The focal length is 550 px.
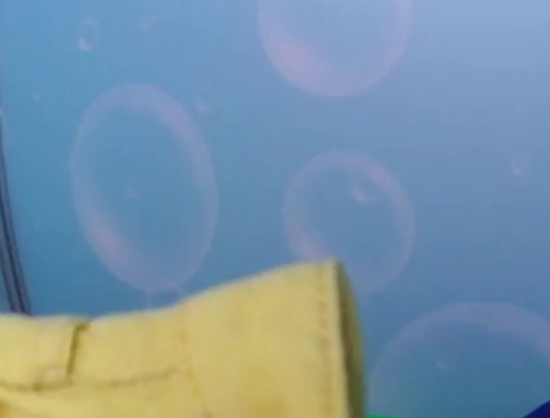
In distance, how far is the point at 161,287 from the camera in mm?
749

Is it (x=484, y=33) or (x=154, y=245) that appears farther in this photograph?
(x=154, y=245)

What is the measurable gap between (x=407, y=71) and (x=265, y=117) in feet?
0.563

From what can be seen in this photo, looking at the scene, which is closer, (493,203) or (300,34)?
(493,203)

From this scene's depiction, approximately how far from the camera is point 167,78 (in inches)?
26.72

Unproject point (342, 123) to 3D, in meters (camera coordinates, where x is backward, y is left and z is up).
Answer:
(-0.575, -0.071, 0.091)

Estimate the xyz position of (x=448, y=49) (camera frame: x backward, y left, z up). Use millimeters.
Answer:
(-503, -168, 159)

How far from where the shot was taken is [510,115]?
485mm

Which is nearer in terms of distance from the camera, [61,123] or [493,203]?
[493,203]

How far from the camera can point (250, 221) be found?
0.654 metres

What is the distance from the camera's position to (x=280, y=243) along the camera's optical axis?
0.639 meters

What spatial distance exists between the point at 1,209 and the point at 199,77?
1.641ft

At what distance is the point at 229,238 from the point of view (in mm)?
674

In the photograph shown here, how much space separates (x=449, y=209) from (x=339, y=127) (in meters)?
0.145

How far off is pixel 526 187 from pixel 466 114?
0.092 metres

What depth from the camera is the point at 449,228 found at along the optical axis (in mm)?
536

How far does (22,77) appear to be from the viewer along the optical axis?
83.2cm
